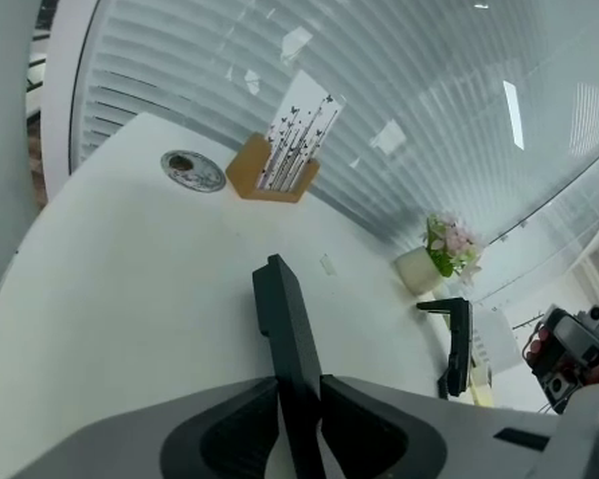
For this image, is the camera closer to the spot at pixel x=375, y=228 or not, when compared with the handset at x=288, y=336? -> no
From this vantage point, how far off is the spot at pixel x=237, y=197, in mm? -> about 213mm
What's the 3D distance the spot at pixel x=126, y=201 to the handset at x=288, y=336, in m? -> about 0.151m
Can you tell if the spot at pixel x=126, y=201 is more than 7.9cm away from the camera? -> yes
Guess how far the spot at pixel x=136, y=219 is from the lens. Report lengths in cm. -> about 12.4cm
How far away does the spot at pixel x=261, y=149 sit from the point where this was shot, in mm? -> about 196mm
